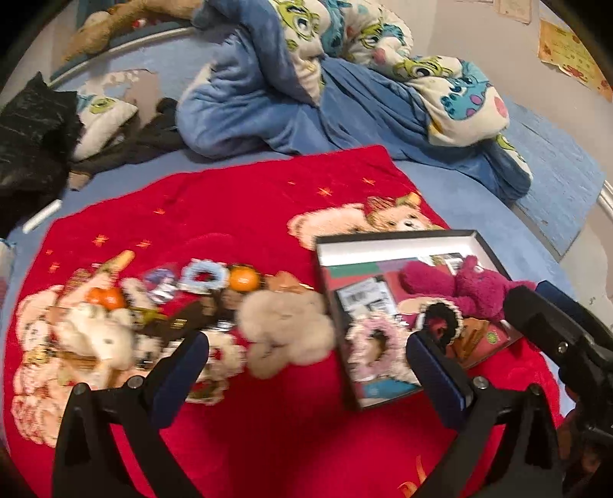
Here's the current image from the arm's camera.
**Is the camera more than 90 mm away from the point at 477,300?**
yes

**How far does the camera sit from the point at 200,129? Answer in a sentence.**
The photo places the point at 200,129 at a depth of 451 mm.

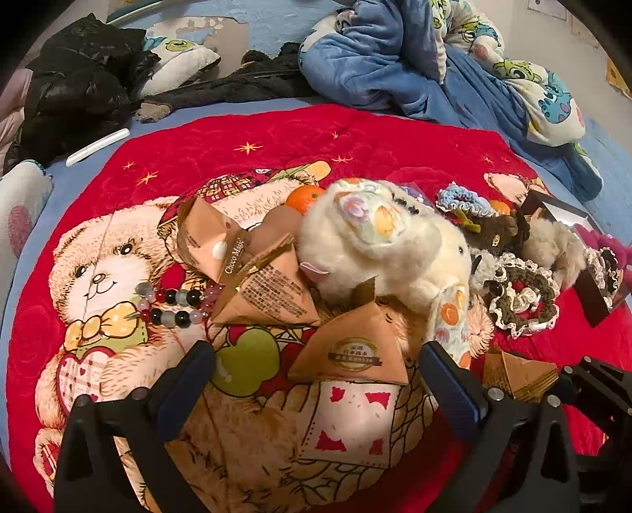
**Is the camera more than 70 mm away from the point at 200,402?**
yes

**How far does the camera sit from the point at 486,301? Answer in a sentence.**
The photo places the point at 486,301 at a depth of 149 mm.

